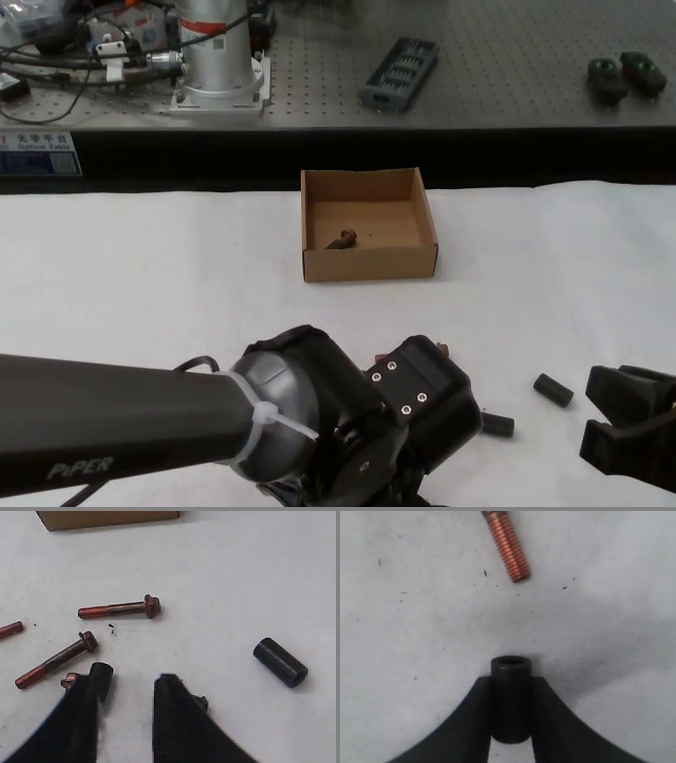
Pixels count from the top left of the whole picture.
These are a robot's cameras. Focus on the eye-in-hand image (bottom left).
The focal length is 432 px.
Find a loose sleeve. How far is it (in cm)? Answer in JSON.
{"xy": [279, 662], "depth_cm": 29.5}
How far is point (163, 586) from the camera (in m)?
0.385
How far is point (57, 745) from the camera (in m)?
0.081
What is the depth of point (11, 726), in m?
0.334
